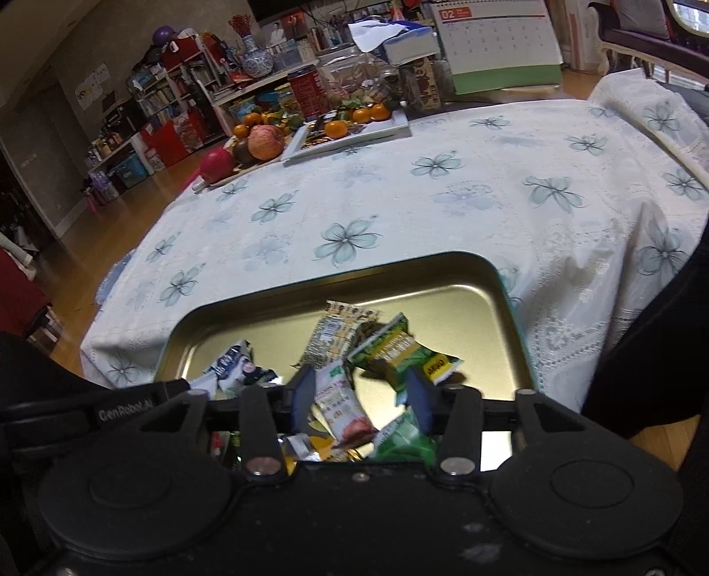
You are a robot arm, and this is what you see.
The z-distance from the camera to point (x=130, y=221) is 1.90 meters.
From the camera's viewpoint, the closer of point (x=390, y=199) and point (x=222, y=144) is point (x=390, y=199).
The range from the camera to point (x=561, y=138) is 0.41 meters.
From where the picture was taken, point (x=248, y=101) is about 2.20 meters away.
The camera is separated from point (x=569, y=95) by 0.53 meters.
Measured from the camera, point (x=231, y=116) is 2.28 meters away.
